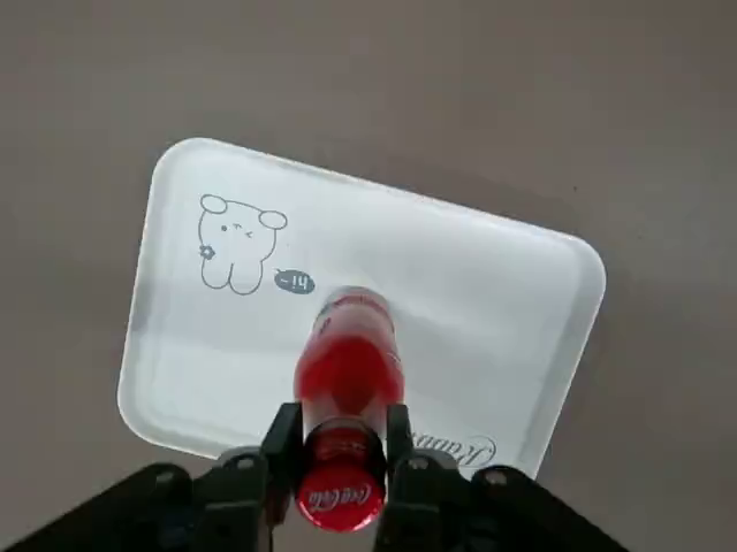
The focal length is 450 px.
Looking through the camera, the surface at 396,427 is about 13.0 cm away.
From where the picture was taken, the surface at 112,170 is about 30.0 cm away.
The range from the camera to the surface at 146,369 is 32.4 cm.
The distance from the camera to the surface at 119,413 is 33.3 cm.
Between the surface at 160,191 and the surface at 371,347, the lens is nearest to the surface at 371,347.
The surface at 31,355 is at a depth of 32.5 cm.
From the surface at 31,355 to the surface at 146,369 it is 8.6 cm.
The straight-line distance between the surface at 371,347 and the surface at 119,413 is 24.0 cm.
